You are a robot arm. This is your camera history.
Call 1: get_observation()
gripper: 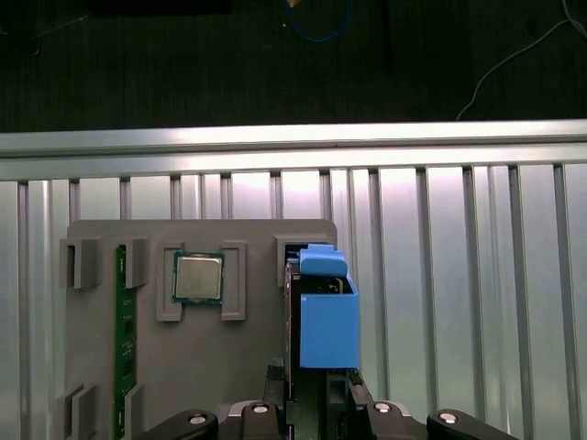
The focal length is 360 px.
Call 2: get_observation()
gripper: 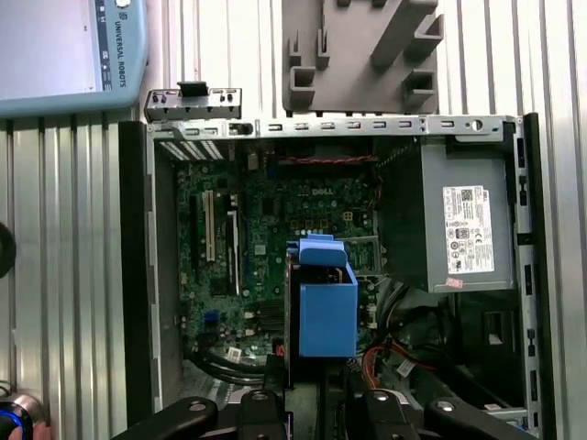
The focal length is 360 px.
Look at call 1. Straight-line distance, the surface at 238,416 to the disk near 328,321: 4 centimeters.
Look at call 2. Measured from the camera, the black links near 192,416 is 10 centimeters away.
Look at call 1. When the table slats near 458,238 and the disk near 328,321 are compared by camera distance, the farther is the table slats.
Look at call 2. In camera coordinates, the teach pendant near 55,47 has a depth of 44 centimeters.
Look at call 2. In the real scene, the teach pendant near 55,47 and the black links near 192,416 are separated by 50 centimeters, point to point.
